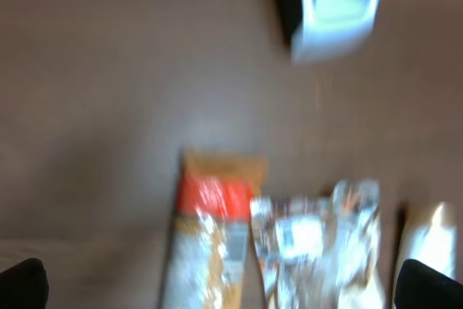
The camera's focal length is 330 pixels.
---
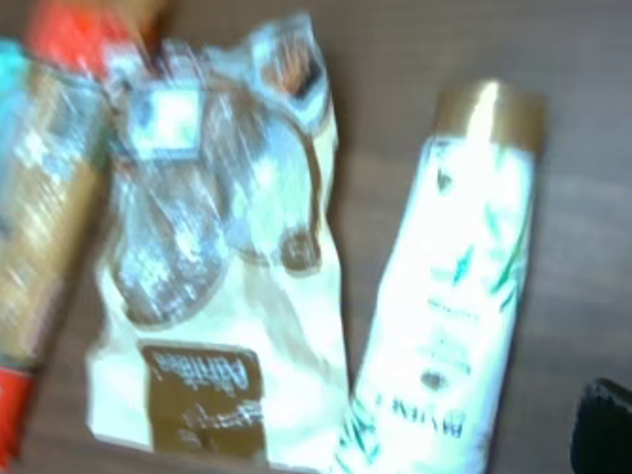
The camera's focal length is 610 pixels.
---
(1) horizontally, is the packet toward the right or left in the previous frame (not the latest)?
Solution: right
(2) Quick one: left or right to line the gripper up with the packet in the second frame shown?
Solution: left
